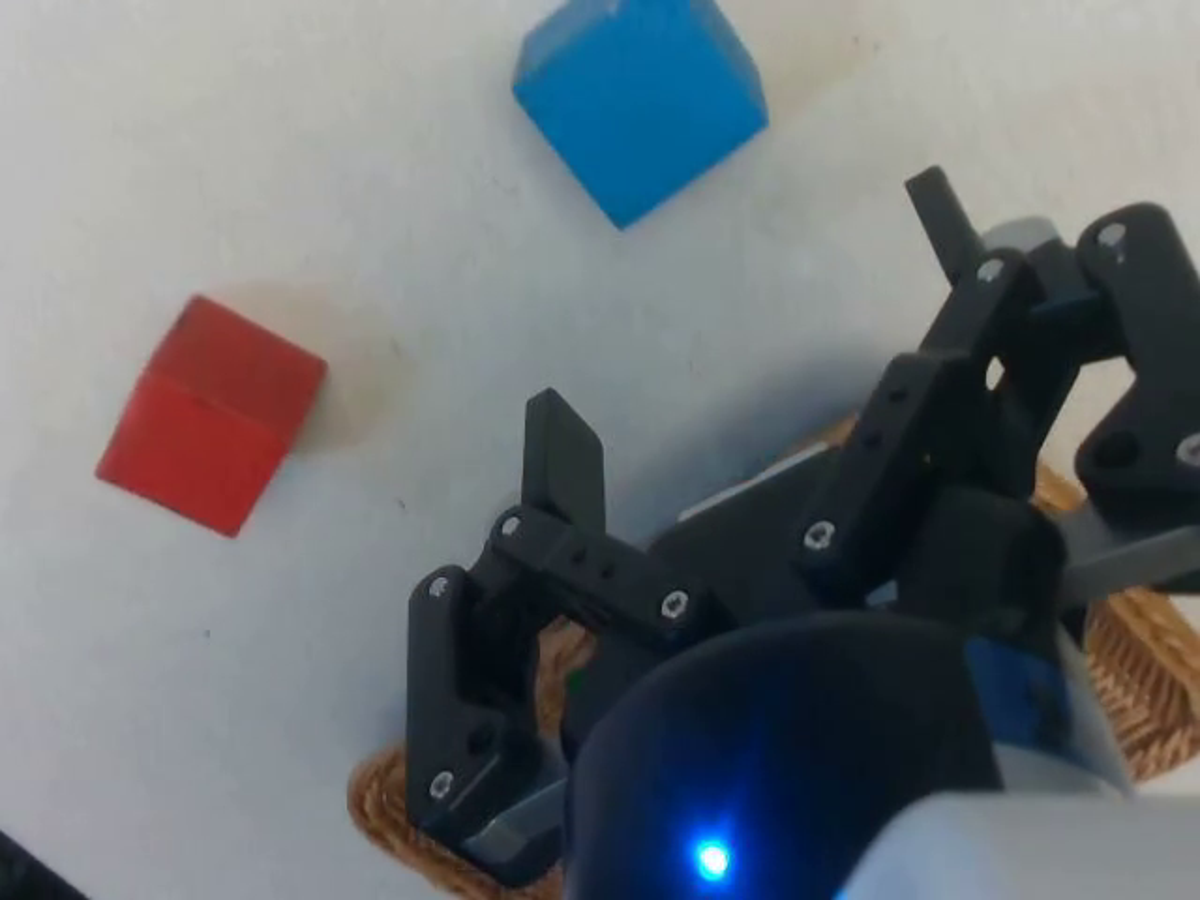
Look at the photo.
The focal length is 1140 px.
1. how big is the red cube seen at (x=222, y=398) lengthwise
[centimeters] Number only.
6.8
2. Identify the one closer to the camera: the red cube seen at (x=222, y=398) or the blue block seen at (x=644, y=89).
blue block
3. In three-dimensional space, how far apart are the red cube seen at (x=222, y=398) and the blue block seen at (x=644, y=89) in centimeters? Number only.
16.3
